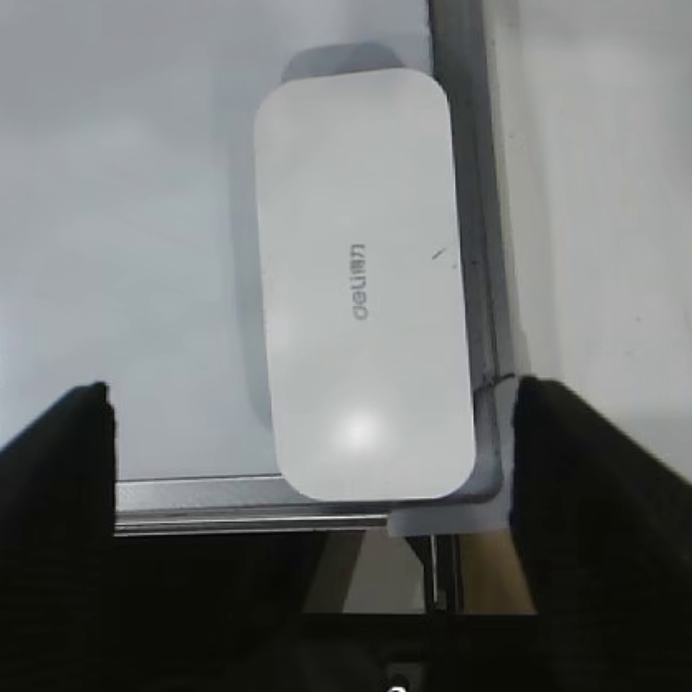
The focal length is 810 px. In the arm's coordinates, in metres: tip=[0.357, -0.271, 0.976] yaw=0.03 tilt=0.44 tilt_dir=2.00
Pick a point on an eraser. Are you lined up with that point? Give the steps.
Eraser: pixel (363, 310)
Going straight down, the gripper lands at: (377, 337)
Gap right in the image ≈ -0.005 m
Gap up in the image ≈ 0.008 m
Image right, in the arm's axes = (cos(yaw), sin(yaw)) = (cos(0.03), sin(0.03)) = (1.000, 0.030)
Image up, in the arm's axes = (-sin(yaw), cos(yaw)) = (-0.030, 1.000)
Move = gap right · image right + gap up · image up = -0.005 · (1.000, 0.030) + 0.008 · (-0.030, 1.000) = (-0.005, 0.008) m
Goal = tip + move = (0.357, -0.271) + (-0.005, 0.008) = (0.352, -0.263) m
Distance to move = √((-0.005)² + 0.008²) = 0.009 m
Lined up (within 0.02 m)? 0.009 < 0.02, so yes
